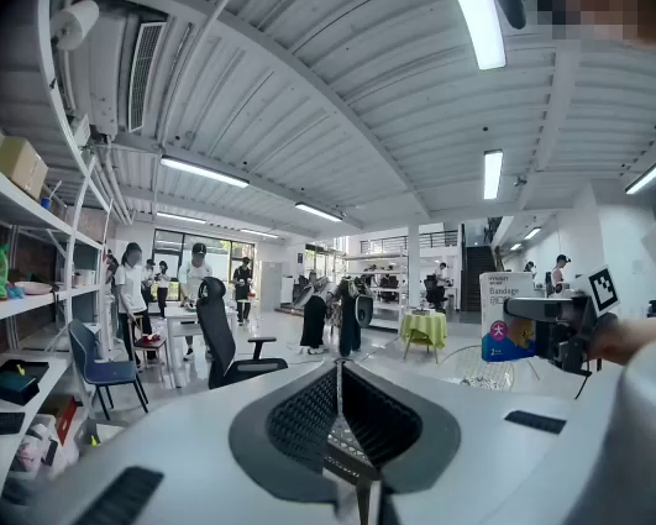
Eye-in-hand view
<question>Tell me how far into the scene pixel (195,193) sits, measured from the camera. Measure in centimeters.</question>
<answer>333.6cm</answer>
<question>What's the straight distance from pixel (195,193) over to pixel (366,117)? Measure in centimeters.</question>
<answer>352.6cm</answer>
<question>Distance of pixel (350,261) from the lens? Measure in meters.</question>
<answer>4.720m</answer>
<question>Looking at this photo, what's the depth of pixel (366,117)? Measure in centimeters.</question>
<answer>168.9cm</answer>
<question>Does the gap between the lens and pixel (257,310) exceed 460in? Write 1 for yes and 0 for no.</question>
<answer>0</answer>
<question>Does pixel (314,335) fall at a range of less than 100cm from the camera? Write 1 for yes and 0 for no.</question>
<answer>0</answer>
